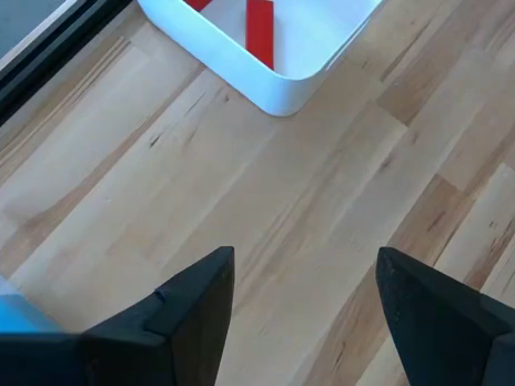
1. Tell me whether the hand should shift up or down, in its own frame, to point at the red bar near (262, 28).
Shift up.
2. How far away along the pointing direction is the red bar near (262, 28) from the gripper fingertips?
The red bar near (262, 28) is 10.1 inches ahead.
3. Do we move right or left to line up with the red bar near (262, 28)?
Hmm, left.
